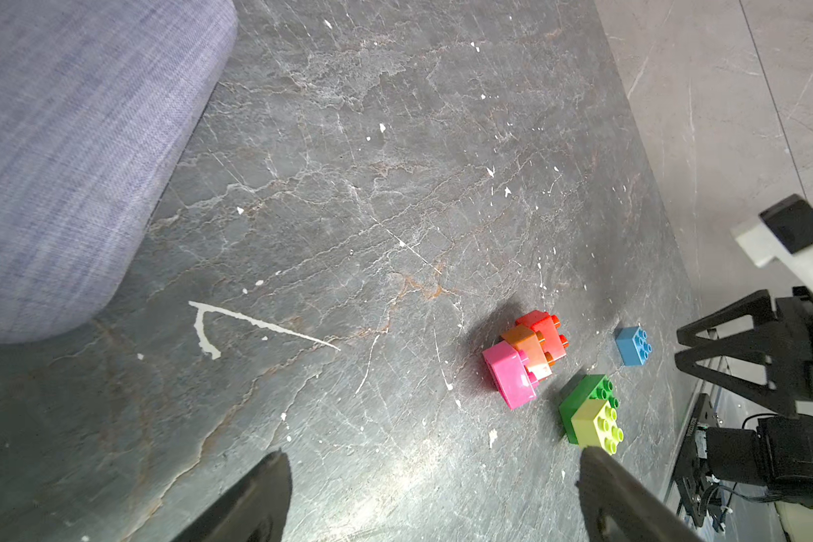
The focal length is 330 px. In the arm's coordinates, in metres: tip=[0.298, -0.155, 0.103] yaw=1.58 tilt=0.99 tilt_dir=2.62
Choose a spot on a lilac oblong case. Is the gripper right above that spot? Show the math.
Lilac oblong case: at (64, 154)
Where the gripper would land: (323, 447)
Error right in the picture ≈ -0.103 m
Error up in the picture ≈ 0.083 m
Picture right, in the arm's axes = (cos(yaw), sin(yaw)) = (cos(1.58), sin(1.58)) = (-0.009, 1.000)
Picture up, in the arm's axes = (-sin(yaw), cos(yaw)) = (-1.000, -0.009)
Move = error right × picture right + error up × picture up = -0.103 × (-0.009, 1.000) + 0.083 × (-1.000, -0.009) = (-0.082, -0.104) m
Goal = tip + move = (0.298, -0.155) + (-0.082, -0.104) = (0.216, -0.259) m
Distance to move = √((-0.082)² + (-0.104)²) = 0.132 m
Lined up (within 0.02 m)? 0.132 ≥ 0.02, so no
